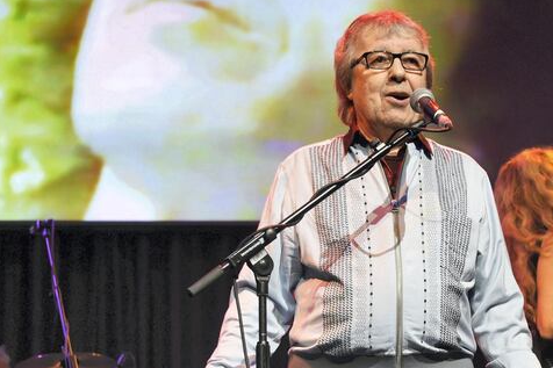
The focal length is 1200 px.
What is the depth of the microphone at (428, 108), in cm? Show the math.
Edges: (429, 89), (429, 131)
Physical span across the line of sight ≈ 8.9 cm
Apparent span = 131 - 89 = 42 px
Depth = focal length · physical span / apparent span = 1200 · 8.9 / 42 = 254.3 cm
